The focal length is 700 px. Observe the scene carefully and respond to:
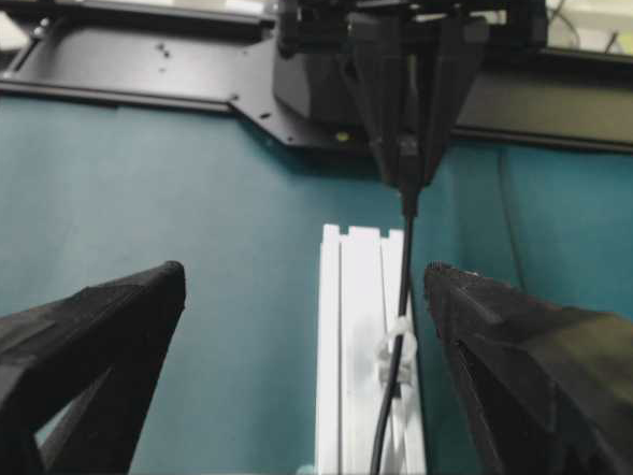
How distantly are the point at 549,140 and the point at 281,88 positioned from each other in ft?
0.839

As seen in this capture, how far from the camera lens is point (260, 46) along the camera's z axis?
2.349 ft

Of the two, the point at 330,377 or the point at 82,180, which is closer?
the point at 330,377

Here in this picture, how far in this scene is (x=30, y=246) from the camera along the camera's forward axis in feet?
1.682

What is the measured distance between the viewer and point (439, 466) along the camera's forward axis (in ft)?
1.344

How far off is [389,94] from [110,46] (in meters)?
0.459

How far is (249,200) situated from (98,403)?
447mm

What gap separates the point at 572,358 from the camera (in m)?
0.092

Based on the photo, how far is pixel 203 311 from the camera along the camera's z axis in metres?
0.482

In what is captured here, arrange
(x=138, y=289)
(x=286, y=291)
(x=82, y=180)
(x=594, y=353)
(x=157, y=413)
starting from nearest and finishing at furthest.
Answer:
(x=594, y=353) → (x=138, y=289) → (x=157, y=413) → (x=286, y=291) → (x=82, y=180)

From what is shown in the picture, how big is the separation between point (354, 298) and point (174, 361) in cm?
13.1

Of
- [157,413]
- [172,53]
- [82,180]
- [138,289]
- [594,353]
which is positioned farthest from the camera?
[172,53]

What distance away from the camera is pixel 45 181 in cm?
56.6

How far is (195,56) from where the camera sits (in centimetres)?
73.2

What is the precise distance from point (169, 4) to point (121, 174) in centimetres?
31.0

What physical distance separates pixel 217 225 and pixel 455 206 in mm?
198

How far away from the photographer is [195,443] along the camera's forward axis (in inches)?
16.10

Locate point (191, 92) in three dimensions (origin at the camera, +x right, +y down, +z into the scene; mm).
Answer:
(-120, -140, 678)

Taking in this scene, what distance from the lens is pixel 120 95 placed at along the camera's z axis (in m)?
0.655

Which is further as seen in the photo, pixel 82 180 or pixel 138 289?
pixel 82 180

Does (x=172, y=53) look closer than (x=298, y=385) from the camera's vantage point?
No

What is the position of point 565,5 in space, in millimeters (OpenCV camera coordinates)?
(349, -324, 983)

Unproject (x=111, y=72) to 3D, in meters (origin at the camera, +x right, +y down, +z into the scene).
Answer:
(-0.203, -0.163, 0.696)
